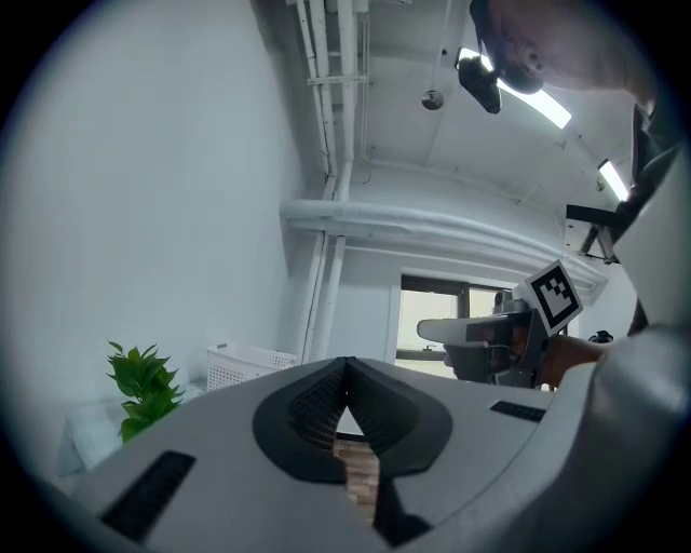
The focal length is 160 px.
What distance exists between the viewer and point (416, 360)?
5.471 feet

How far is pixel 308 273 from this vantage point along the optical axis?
67.97 inches

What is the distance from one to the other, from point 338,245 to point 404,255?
744mm

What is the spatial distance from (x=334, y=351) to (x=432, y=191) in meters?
2.195

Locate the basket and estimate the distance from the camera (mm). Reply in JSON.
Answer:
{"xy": [249, 367], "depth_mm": 534}

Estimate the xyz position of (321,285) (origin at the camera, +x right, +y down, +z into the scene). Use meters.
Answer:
(-0.232, 0.075, 1.506)

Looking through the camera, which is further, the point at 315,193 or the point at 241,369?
the point at 315,193

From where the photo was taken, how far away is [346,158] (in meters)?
1.476

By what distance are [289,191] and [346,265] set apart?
0.929 metres

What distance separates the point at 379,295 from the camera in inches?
63.71

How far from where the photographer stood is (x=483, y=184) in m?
1.859

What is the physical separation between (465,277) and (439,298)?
0.418 meters

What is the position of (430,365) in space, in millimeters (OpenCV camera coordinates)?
(982, 1030, 1651)

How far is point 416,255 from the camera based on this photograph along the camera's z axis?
172.2 cm

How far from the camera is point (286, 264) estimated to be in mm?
1585

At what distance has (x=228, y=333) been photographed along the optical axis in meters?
0.833

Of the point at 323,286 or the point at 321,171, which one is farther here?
the point at 321,171

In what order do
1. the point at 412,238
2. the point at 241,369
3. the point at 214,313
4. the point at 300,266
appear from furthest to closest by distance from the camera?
the point at 300,266 > the point at 412,238 > the point at 214,313 > the point at 241,369
